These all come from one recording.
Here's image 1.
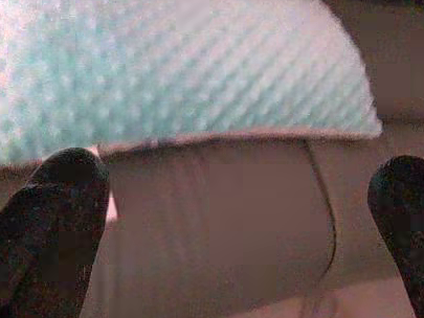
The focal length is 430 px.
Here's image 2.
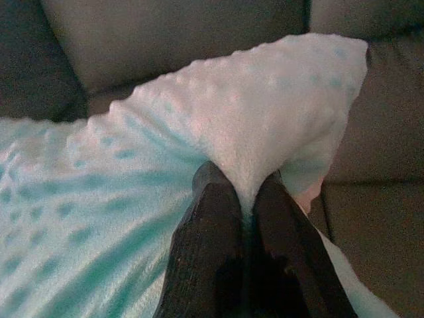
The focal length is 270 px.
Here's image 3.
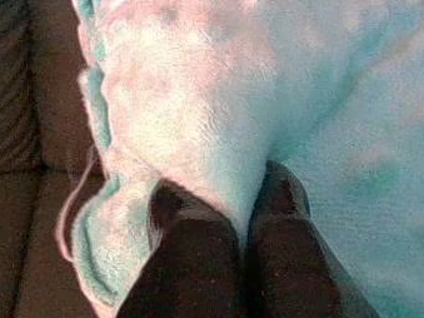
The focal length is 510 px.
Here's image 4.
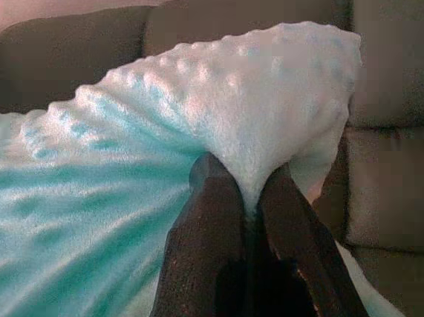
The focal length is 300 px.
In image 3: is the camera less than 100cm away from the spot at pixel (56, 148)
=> yep
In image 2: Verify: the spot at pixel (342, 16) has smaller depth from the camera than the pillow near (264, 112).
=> nope
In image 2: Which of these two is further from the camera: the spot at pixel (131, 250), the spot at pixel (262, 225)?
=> spot at pixel (131, 250)
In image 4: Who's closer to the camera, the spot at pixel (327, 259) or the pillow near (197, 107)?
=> spot at pixel (327, 259)
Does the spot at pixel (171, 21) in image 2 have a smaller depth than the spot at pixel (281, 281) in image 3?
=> nope
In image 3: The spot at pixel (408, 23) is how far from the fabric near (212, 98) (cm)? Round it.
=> 9
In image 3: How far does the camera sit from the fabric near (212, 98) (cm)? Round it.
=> 10
